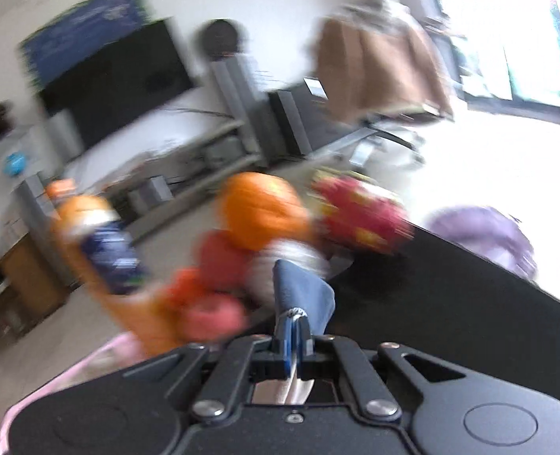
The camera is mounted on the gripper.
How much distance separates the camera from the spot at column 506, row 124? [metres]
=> 1.579 m
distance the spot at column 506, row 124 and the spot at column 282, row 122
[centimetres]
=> 172.8 cm
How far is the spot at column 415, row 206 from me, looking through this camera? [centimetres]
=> 117.3 cm
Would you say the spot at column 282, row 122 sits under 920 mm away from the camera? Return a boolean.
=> false
